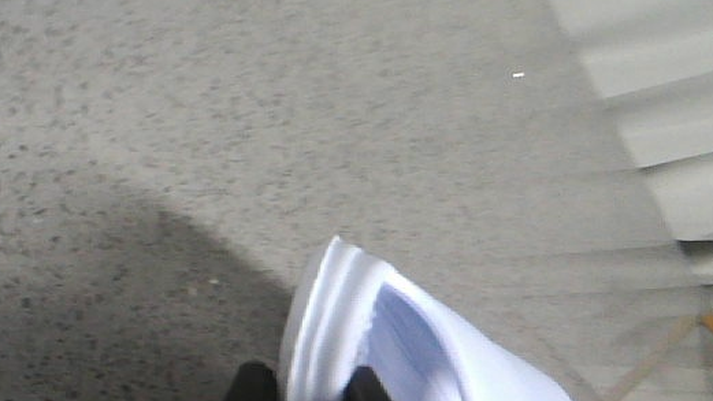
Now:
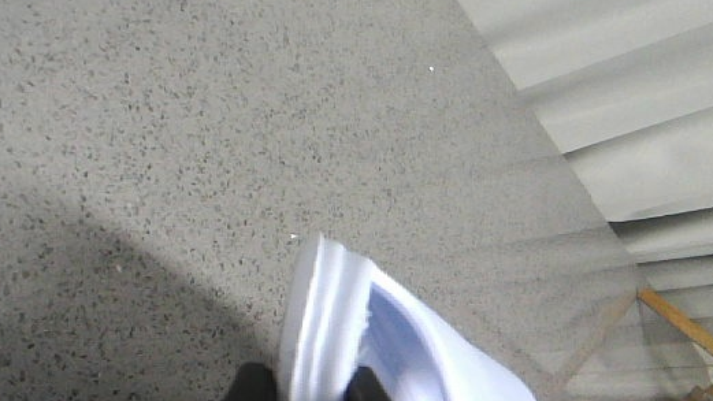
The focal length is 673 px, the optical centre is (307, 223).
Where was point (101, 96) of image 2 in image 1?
[188, 104]
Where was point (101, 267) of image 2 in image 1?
[176, 290]
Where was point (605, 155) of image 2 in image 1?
[685, 172]
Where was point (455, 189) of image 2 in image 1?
[531, 206]
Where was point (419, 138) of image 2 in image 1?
[500, 151]
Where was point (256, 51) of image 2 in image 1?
[346, 54]
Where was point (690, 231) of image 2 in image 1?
out of view
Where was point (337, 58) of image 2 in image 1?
[426, 62]
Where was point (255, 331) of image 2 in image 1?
hidden
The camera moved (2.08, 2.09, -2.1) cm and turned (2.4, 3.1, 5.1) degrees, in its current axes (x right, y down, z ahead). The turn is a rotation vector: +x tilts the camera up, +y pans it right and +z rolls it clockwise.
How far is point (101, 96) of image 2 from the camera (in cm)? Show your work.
Match in image 1: (188, 104)
Lens distortion: small
With the camera's turn undone = (188, 104) rotated by (-2.4, -3.1, -5.1) degrees = (142, 144)
Parallax in y = 144 − 96 = 48 px
Pixels from centre = 144 − 223 = -79 px
Depth = (focal length × move down − pixels from centre × move ahead) / parallax = (673 × 2.09 − (-79) × (-2.1)) / 48 = (1406.57 − 165.9) / 48 = 1240.67 / 48 = 25.8 cm
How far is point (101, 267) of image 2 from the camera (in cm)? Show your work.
Match in image 1: (176, 290)
Lens distortion: small
With the camera's turn undone = (176, 290) rotated by (-2.4, -3.1, -5.1) degrees = (145, 333)
Parallax in y = 333 − 267 = 66 px
Pixels from centre = 333 − 223 = 110 px
Depth = (focal length × move down − pixels from centre × move ahead) / parallax = (673 × 2.09 − 110 × (-2.1)) / 66 = (1406.57 − (-231)) / 66 = 1637.57 / 66 = 24.8 cm
